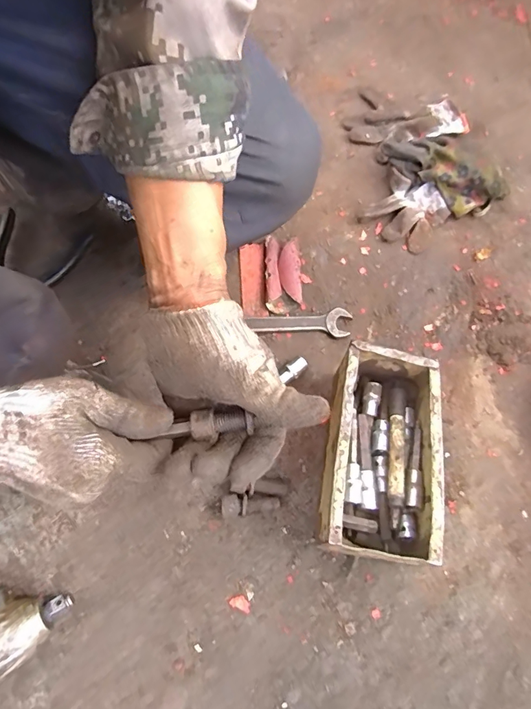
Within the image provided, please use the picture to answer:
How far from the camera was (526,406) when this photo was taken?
1.694ft

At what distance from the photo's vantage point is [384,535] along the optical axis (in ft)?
1.383

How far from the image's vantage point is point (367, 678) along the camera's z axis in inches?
15.62

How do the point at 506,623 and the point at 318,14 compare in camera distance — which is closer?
the point at 506,623

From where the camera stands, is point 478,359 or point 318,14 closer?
point 478,359

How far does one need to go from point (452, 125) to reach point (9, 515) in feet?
2.708

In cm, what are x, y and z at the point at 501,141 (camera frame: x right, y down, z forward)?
(39.4, -35.5, 69.7)

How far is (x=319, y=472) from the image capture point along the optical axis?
47.6 cm

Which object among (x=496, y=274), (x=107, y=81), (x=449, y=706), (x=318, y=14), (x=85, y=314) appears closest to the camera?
(x=107, y=81)

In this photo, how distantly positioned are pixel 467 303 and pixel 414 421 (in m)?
0.208

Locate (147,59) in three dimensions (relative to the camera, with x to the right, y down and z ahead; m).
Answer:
(-0.075, -0.188, 0.266)

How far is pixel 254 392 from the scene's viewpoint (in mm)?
291

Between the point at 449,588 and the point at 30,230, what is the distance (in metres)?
0.681

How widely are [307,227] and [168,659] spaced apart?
54.4 cm

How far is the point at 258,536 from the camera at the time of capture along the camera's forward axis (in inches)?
17.41

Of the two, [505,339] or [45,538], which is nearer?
[45,538]

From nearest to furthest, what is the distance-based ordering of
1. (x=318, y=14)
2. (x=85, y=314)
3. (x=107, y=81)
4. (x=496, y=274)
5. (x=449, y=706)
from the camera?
(x=107, y=81) < (x=449, y=706) < (x=85, y=314) < (x=496, y=274) < (x=318, y=14)

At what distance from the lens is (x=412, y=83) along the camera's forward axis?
28.93 inches

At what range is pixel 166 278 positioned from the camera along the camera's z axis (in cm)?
30.6

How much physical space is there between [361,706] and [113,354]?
445mm

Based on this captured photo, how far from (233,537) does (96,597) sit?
0.144 meters

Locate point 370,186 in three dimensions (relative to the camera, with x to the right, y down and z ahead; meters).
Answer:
(0.161, -0.258, 0.641)

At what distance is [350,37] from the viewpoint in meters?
0.766
